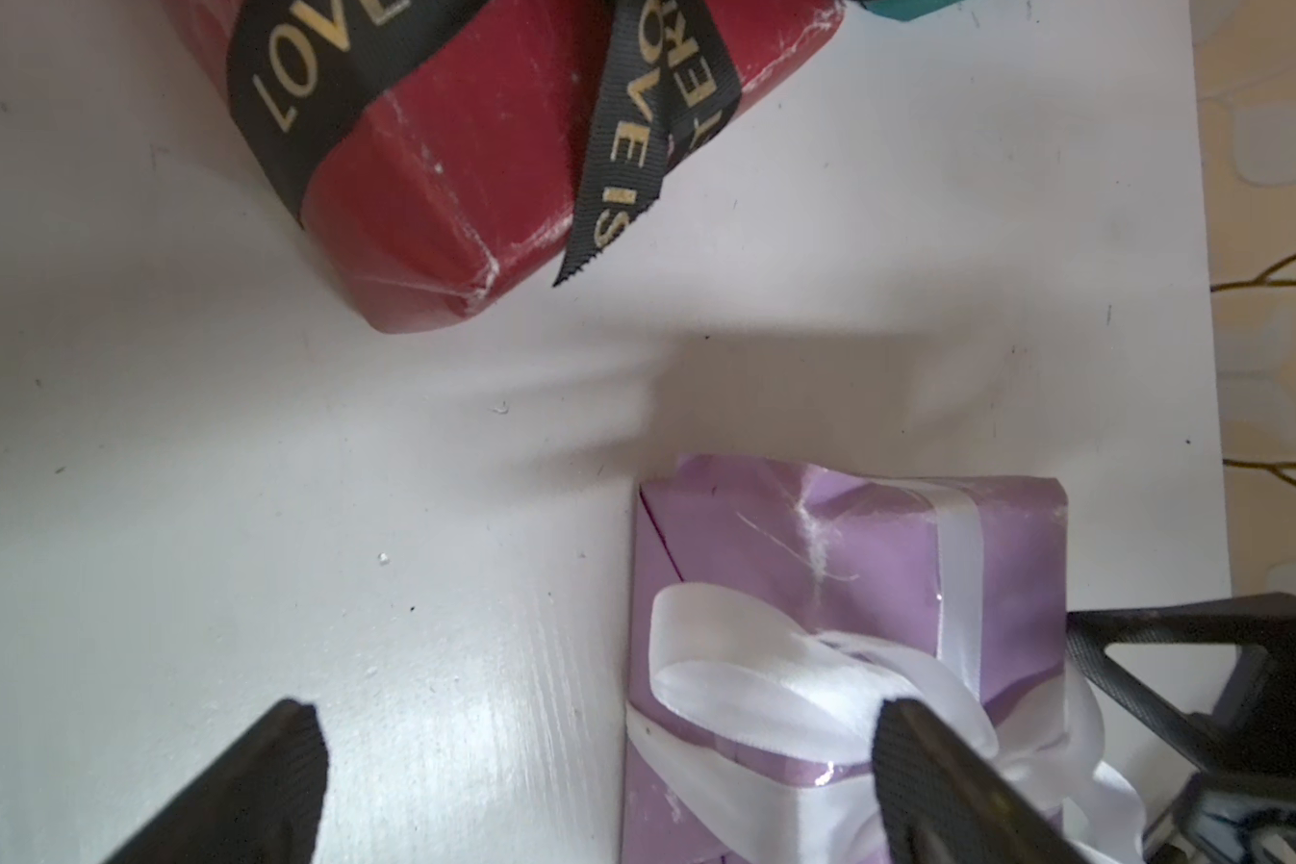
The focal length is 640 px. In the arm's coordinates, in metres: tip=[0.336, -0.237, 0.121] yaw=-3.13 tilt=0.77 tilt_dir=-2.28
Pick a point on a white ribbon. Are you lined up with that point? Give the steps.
White ribbon: at (767, 683)
Where the gripper would land, going straight down: (402, 584)
Gap right in the picture ≈ 0.055 m
Gap up in the picture ≈ -0.010 m
Picture right, in the arm's axes = (cos(yaw), sin(yaw)) = (cos(-3.13), sin(-3.13)) = (-1.000, -0.012)
Picture up, in the arm's axes = (-sin(yaw), cos(yaw)) = (0.012, -1.000)
Move = gap right × picture right + gap up × picture up = 0.055 × (-1.000, -0.012) + (-0.010) × (0.012, -1.000) = (-0.055, 0.009) m
Target = tip + move = (0.336, -0.237) + (-0.055, 0.009) = (0.281, -0.228) m
Distance to move = √((-0.055)² + 0.009²) = 0.056 m
Lined up (within 0.02 m)? 0.056 ≥ 0.02, so no
